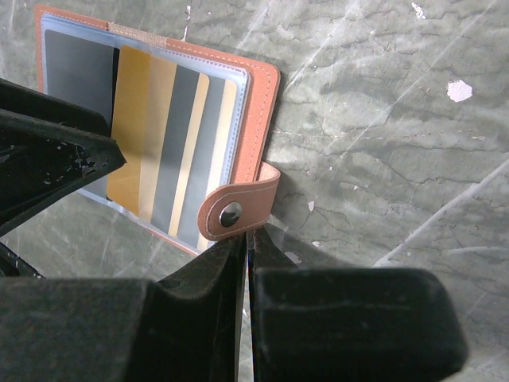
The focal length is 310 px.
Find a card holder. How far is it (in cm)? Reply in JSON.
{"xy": [149, 59], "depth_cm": 14.8}
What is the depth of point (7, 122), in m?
0.11
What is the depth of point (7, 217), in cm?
11.8
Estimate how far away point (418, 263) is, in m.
0.12
